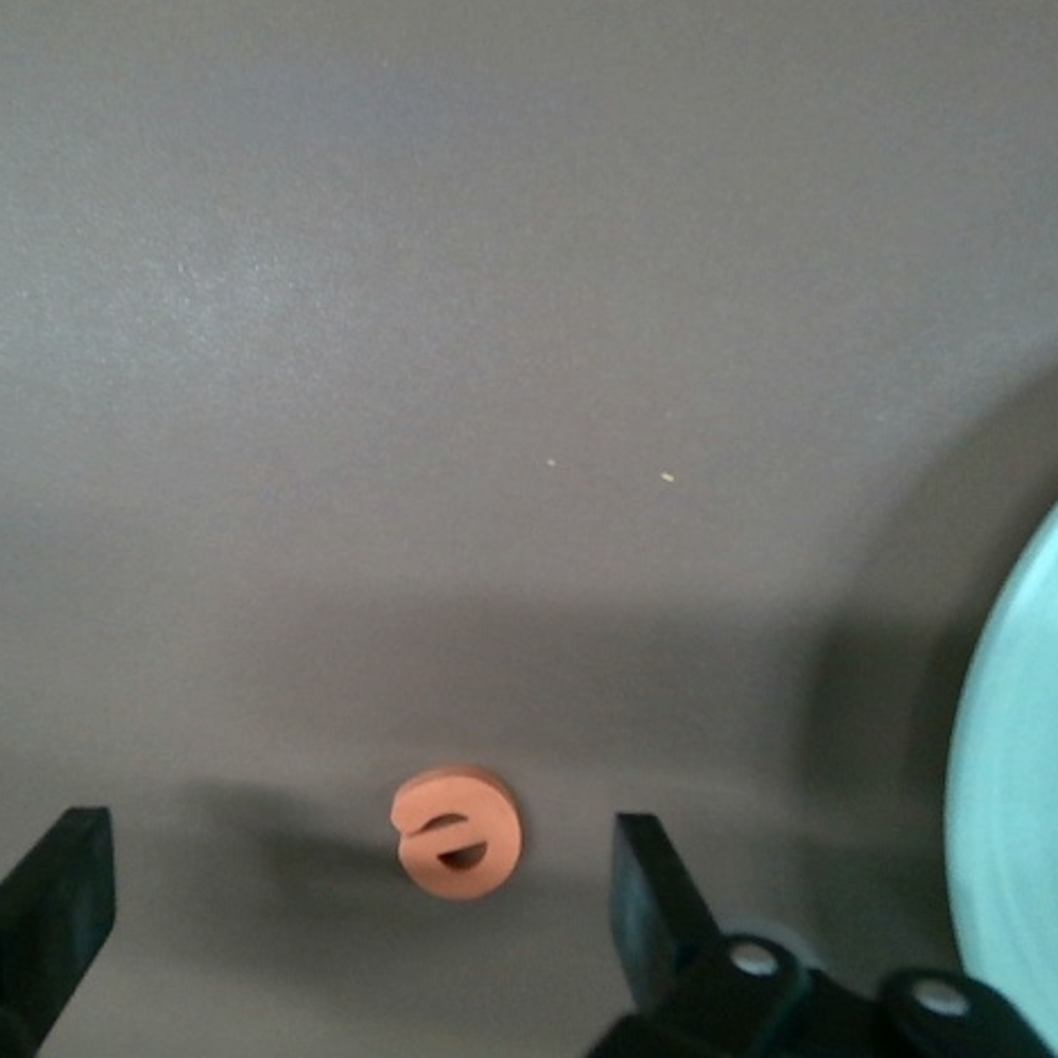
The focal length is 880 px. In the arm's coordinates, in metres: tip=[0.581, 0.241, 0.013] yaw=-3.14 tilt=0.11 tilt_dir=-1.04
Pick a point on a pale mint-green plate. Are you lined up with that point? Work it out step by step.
Pale mint-green plate: at (1047, 751)
Going straight down, the gripper lands at: (381, 803)
Gap right in the picture: about 0.129 m
Gap up in the picture: about 0.014 m
Picture right, in the arm's axes = (cos(yaw), sin(yaw)) = (cos(-3.14), sin(-3.14)) = (-1.000, -0.002)
Picture up, in the arm's axes = (-sin(yaw), cos(yaw)) = (0.002, -1.000)
Move = gap right * picture right + gap up * picture up = 0.129 * (-1.000, -0.002) + 0.014 * (0.002, -1.000) = (-0.129, -0.014) m
New position = tip + move = (0.581, 0.241) + (-0.129, -0.014) = (0.452, 0.227) m
Length of the move = sqrt((-0.129)^2 + (-0.014)^2) = 0.130 m
Lined up (within 0.02 m)? 0.130 >= 0.02, so no
